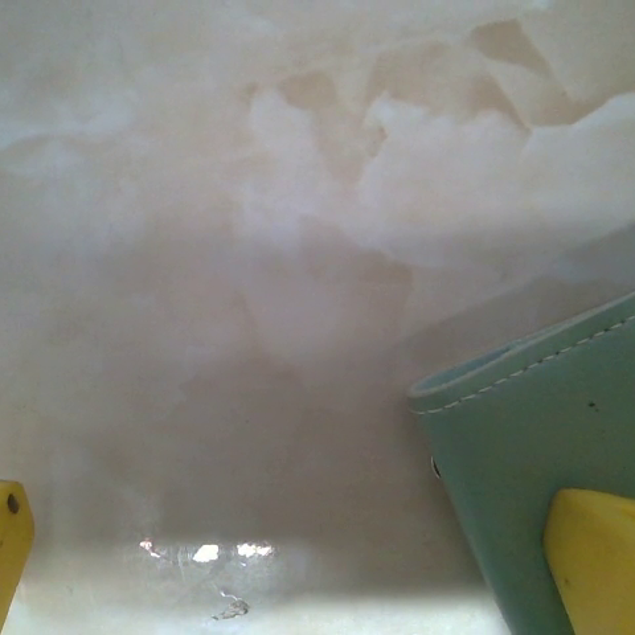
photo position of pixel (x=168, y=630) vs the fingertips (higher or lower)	Lower
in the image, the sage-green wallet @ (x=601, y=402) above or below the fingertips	Above
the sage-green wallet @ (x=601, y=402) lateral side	Right
